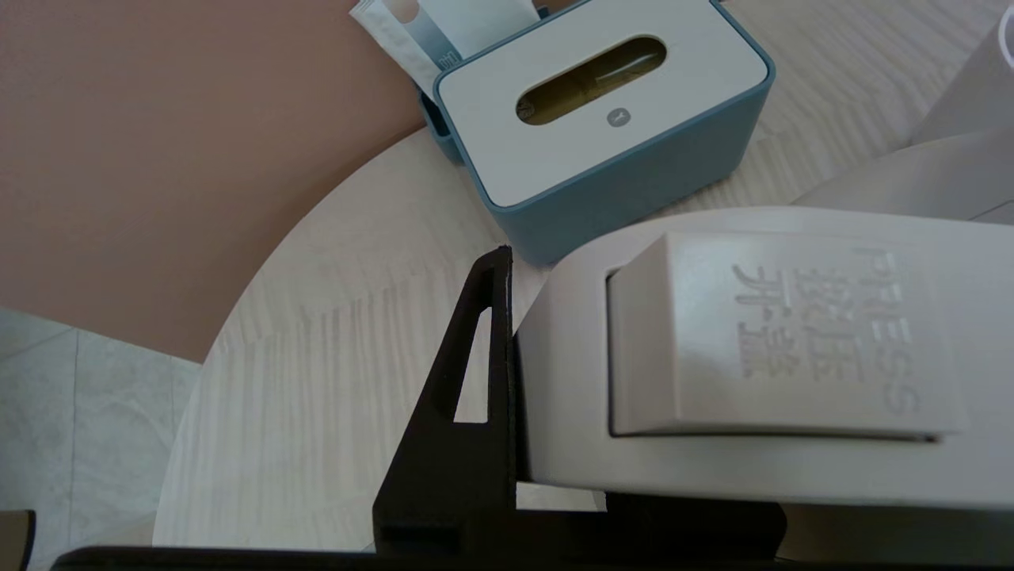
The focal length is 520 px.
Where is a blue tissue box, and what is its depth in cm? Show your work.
Position in the image: (602, 127)
Endpoints: (470, 171), (746, 32)
Size in pixels = sqrt((746 - 470)^2 + (171 - 32)^2) = 309 px
Real size ≈ 17.3 cm
Distance = focal length * real size / size in pixels = 520 * 17.3 / 309 = 29.1 cm
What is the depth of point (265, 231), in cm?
50.0
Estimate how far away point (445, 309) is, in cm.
37.2
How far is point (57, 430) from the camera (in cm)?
141.5
